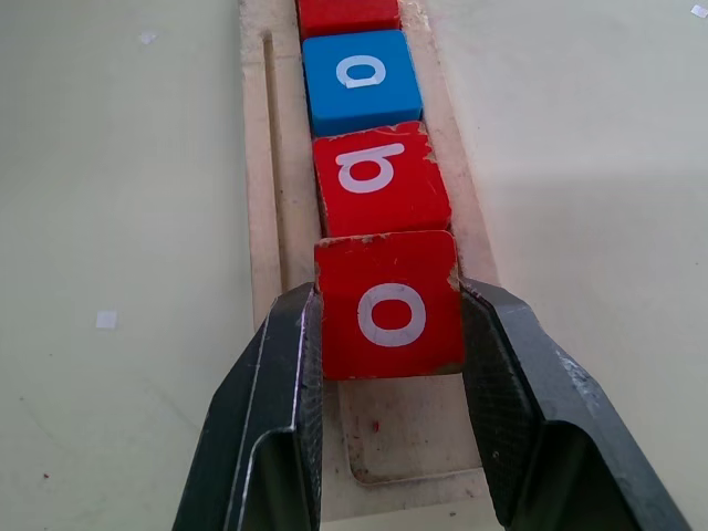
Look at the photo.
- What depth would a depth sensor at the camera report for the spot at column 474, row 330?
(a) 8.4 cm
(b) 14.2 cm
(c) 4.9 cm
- (a) 8.4 cm
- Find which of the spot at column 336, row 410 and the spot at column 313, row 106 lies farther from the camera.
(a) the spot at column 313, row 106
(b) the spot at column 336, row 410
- (a) the spot at column 313, row 106
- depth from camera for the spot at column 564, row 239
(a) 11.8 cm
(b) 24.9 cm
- (a) 11.8 cm
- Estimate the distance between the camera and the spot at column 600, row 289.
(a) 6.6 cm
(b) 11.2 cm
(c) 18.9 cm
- (b) 11.2 cm
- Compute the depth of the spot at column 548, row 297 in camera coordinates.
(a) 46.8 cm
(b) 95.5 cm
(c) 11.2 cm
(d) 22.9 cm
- (c) 11.2 cm
